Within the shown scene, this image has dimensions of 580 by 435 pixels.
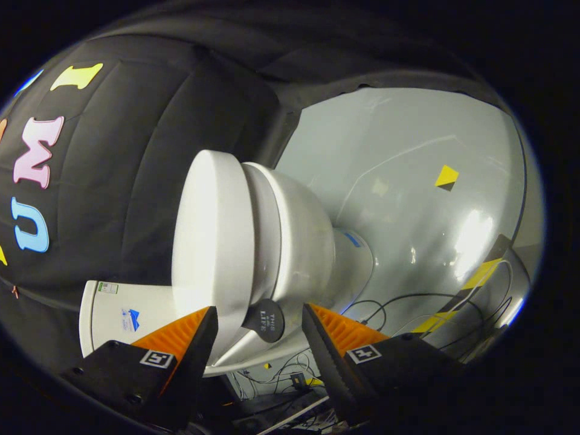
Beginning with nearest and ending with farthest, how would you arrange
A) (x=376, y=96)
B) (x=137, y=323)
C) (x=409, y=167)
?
(x=137, y=323), (x=409, y=167), (x=376, y=96)

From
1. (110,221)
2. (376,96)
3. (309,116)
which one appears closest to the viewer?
(376,96)

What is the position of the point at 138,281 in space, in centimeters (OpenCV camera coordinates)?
(-81.3, 40.4, 79.4)

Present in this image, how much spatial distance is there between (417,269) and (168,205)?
961mm

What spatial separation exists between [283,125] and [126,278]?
50.29 inches

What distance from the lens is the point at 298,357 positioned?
551 millimetres

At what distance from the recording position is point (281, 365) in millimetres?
588

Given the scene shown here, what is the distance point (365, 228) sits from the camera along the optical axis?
0.539 m

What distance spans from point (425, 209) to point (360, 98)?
0.529 m

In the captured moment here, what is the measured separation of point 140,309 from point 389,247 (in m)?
0.688

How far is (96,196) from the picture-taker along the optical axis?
52.6 centimetres

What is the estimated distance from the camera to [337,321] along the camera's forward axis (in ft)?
0.365

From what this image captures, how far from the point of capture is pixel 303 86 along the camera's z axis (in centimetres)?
79.7

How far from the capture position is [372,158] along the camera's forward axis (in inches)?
21.63

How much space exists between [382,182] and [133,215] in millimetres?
967

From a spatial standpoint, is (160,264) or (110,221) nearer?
(110,221)

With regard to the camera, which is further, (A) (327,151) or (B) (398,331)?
(A) (327,151)

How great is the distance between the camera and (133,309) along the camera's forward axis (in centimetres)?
34.4

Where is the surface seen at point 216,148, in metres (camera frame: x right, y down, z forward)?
(-0.320, -0.362, 0.803)

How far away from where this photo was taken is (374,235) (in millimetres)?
512

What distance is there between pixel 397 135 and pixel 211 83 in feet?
2.595

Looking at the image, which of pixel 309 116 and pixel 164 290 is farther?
pixel 309 116

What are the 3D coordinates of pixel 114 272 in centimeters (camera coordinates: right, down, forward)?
(-89.1, 32.5, 68.2)
